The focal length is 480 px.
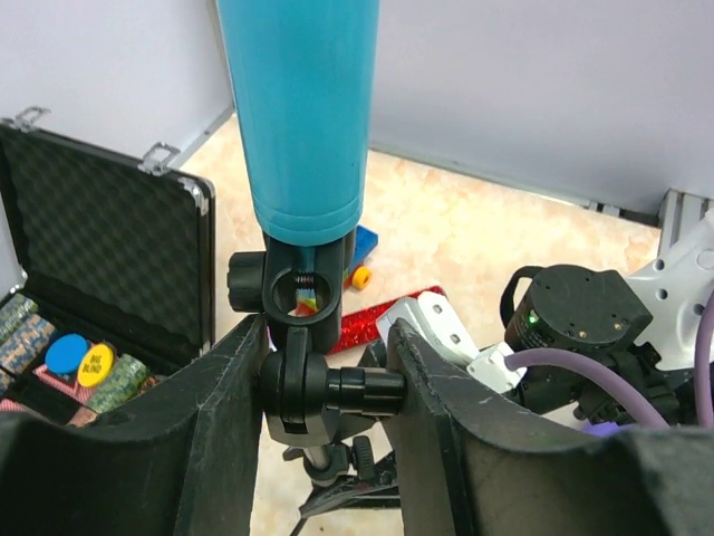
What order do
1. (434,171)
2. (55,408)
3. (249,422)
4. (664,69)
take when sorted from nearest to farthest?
1. (249,422)
2. (55,408)
3. (664,69)
4. (434,171)

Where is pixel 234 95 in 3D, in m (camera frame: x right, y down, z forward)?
(-0.029, -0.040, 0.110)

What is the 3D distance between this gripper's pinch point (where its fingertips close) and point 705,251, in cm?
25.3

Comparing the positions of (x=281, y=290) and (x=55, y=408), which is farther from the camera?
(x=55, y=408)

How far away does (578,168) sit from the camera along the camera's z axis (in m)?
0.740

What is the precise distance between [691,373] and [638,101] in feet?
1.463

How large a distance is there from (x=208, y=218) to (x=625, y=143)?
1.885 ft

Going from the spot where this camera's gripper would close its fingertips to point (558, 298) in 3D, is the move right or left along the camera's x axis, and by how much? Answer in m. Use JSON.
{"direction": "right", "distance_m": 0.126}

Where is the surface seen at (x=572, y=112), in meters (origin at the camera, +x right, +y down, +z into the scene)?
(0.296, -0.214, 0.681)

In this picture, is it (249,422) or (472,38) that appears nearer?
(249,422)

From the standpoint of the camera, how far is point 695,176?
0.679m

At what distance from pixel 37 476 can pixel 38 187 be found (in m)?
0.615

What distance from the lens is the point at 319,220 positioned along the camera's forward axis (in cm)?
12.4

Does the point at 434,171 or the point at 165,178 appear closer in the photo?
the point at 165,178

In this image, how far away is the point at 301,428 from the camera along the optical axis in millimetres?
124

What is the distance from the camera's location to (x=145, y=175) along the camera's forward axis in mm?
447

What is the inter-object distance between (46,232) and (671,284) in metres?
0.629

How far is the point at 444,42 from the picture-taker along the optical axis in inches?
26.78

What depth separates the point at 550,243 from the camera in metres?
0.662

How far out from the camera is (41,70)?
554 millimetres

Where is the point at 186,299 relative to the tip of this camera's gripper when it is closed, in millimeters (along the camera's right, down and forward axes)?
(-174, 15, 361)

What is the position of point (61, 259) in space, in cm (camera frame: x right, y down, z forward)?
(-36.8, -1.0, 57.4)

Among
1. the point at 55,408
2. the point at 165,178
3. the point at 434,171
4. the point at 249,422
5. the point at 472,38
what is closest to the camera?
the point at 249,422

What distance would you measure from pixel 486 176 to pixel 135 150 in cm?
55.2

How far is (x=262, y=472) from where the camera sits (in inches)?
3.38

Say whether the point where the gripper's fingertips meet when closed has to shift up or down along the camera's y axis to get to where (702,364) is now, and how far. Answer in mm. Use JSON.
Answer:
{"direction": "down", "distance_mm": 39}

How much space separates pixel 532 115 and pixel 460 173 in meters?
0.130
